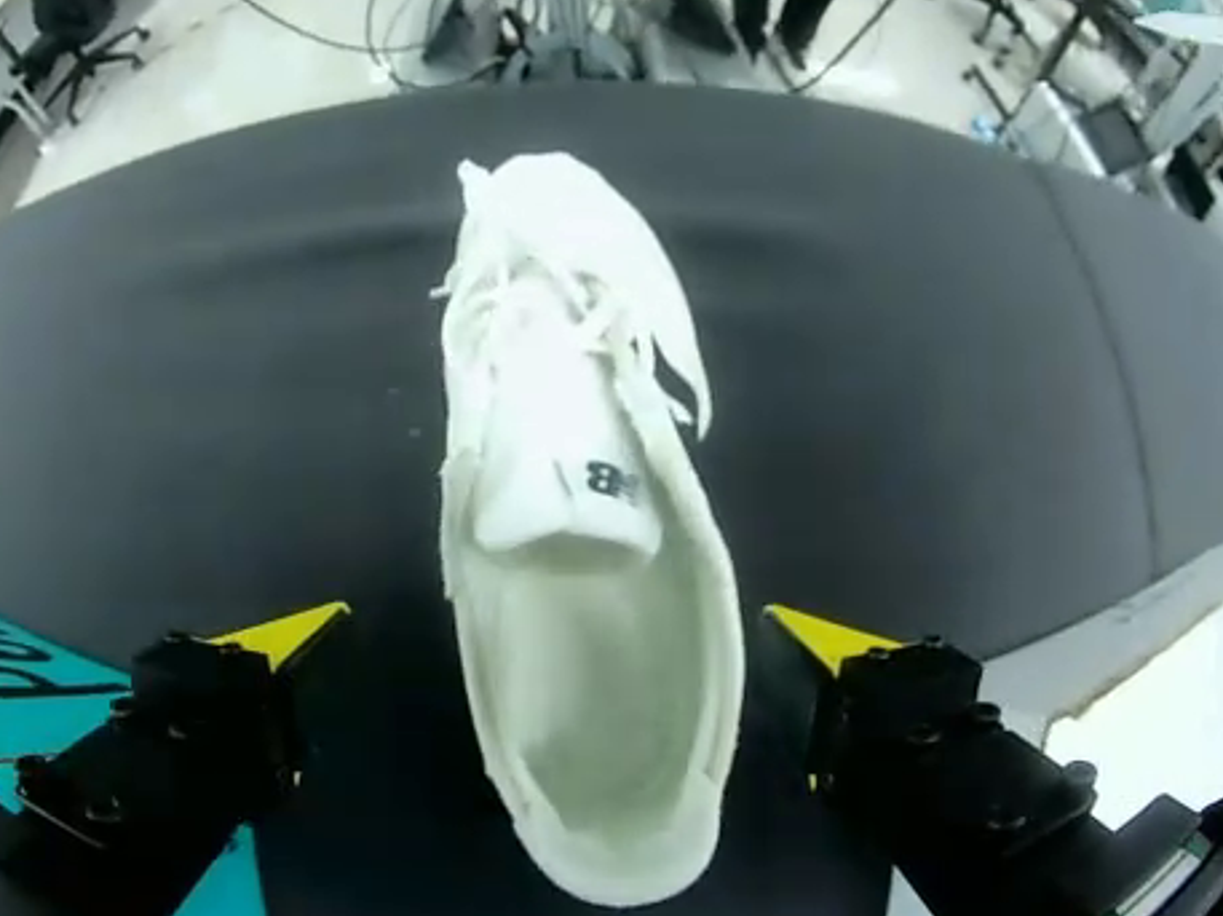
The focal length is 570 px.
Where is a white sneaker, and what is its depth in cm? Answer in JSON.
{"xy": [587, 563], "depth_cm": 13.6}
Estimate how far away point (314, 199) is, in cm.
31.0
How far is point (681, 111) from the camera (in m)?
0.33
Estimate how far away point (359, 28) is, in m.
1.60
